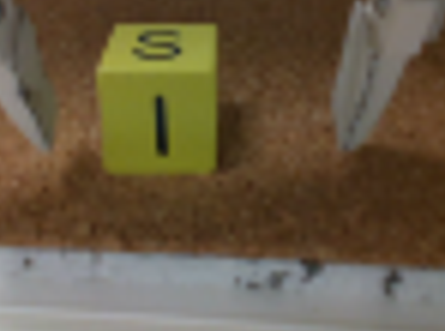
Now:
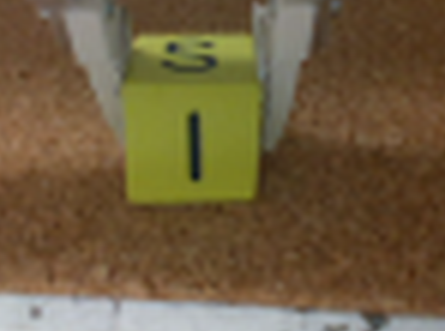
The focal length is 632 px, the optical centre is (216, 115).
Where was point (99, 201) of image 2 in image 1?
[82, 170]
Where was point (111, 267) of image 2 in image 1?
[92, 225]
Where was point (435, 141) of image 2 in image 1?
[380, 117]
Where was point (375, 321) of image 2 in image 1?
[311, 269]
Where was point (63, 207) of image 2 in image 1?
[51, 176]
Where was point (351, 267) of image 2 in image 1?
[294, 225]
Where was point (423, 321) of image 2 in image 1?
[350, 268]
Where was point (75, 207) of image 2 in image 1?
[61, 176]
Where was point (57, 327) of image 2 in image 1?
[46, 276]
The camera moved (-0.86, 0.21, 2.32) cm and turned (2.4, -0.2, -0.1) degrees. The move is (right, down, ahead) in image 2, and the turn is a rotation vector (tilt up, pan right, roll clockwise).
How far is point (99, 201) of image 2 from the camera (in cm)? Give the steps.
In image 1: (82, 170)
Lens distortion: small
Corrected for the turn = (82, 170) rotated by (-2.4, 0.2, 0.1) degrees = (84, 197)
Parallax in x = 84 - 99 = -15 px
Pixels from centre = 84 - 216 = -132 px
Depth = (focal length * move right - pixels from centre * move ahead) / parallax = (632 * (-0.86) - (-132) * 2.32) / (-15) = (-543.52 - (-306.24)) / (-15) = -237.28 / (-15) = 15.8 cm
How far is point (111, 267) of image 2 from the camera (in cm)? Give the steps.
In image 1: (92, 225)
Lens distortion: small
Corrected for the turn = (92, 225) rotated by (-2.4, 0.2, 0.1) degrees = (93, 252)
Parallax in x = 93 - 111 = -18 px
Pixels from centre = 93 - 216 = -123 px
Depth = (focal length * move right - pixels from centre * move ahead) / parallax = (632 * (-0.86) - (-123) * 2.32) / (-18) = (-543.52 - (-285.36)) / (-18) = -258.16 / (-18) = 14.3 cm
